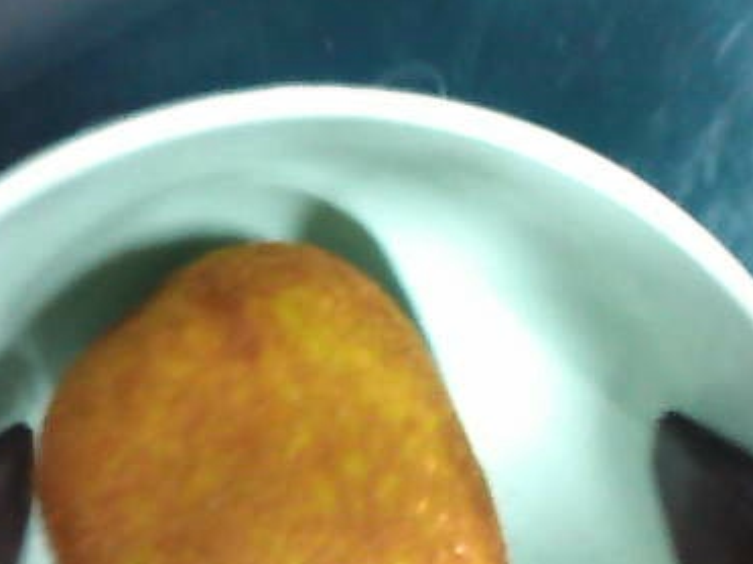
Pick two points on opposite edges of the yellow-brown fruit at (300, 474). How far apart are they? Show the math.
Actual size ≈ 5.8 cm
Opposite edges: (37, 474), (482, 474)
Size in pixels = 482 − 37 = 445 px
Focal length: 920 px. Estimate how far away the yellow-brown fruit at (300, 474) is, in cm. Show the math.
Depth = focal length × actual size ÷ size in pixels = 920 × 5.8 ÷ 445 = 12.0 cm
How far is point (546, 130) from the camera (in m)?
0.163
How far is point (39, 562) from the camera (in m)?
0.147
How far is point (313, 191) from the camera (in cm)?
14.2
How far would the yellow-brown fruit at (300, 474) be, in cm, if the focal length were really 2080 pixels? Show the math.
Depth = focal length × actual size ÷ size in pixels = 2080 × 5.8 ÷ 445 = 27.1 cm
